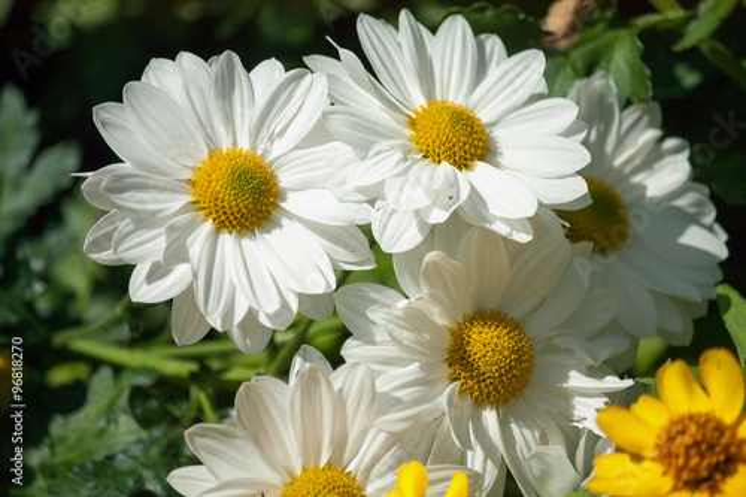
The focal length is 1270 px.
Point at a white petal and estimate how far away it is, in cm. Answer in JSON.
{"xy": [314, 415], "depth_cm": 21.6}
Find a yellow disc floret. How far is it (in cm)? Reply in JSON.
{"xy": [490, 357], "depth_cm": 22.3}
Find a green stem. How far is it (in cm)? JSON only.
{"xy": [133, 358], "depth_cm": 27.5}
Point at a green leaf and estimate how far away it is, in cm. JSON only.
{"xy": [87, 435], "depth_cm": 26.5}
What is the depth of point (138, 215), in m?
0.214
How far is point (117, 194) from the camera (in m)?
0.212
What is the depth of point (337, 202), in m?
0.222
